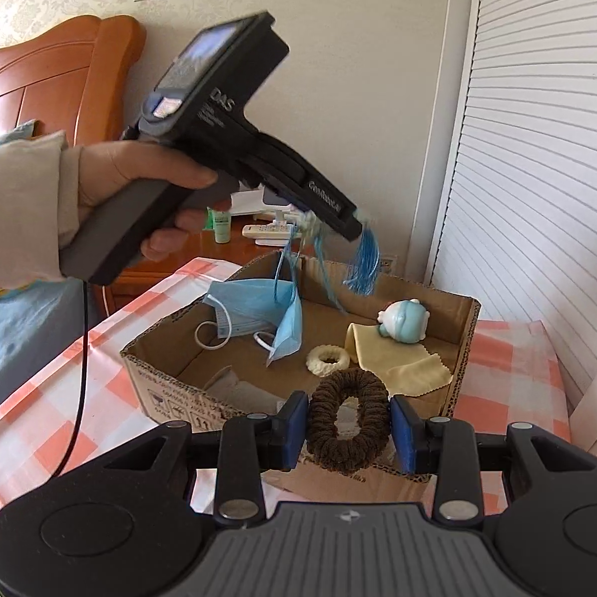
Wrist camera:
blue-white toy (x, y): (404, 320)
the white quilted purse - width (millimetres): Not in frame
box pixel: (172, 398)
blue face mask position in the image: (257, 308)
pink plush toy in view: No
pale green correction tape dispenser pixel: Not in the image
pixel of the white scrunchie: (329, 360)
